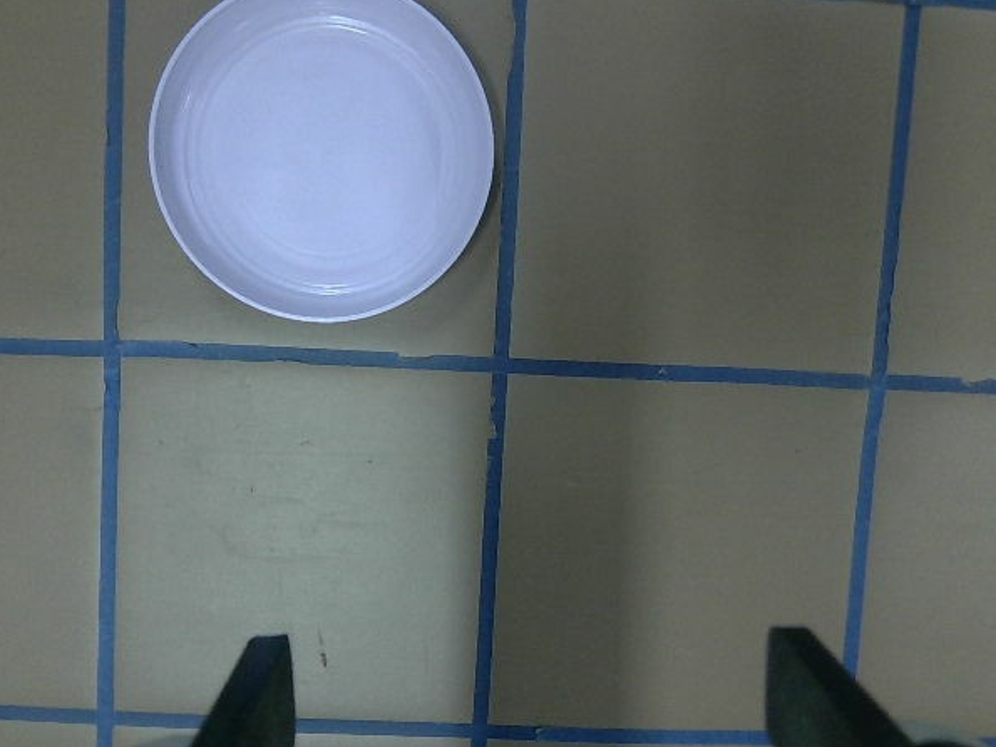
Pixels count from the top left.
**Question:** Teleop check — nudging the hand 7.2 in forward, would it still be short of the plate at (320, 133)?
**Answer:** Yes

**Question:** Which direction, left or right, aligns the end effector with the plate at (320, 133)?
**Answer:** My answer: left.

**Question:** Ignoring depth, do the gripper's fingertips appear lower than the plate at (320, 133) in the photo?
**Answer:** Yes.

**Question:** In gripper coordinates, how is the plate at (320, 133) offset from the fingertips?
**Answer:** Shift 4.0 in to the left, 6.5 in up and 13.0 in forward.

